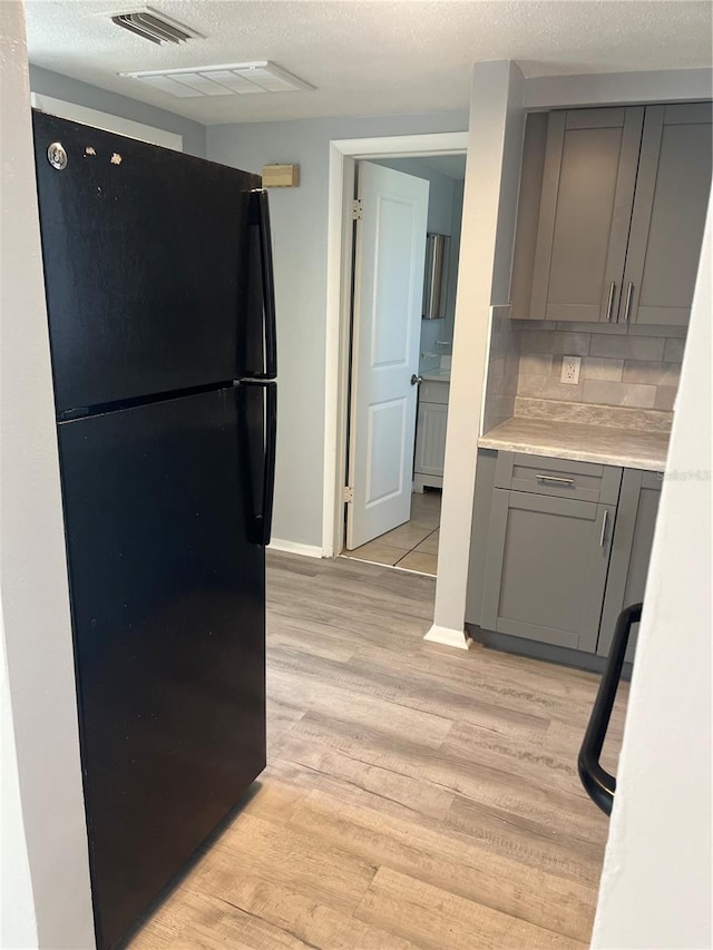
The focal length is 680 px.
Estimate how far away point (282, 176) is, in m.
3.545
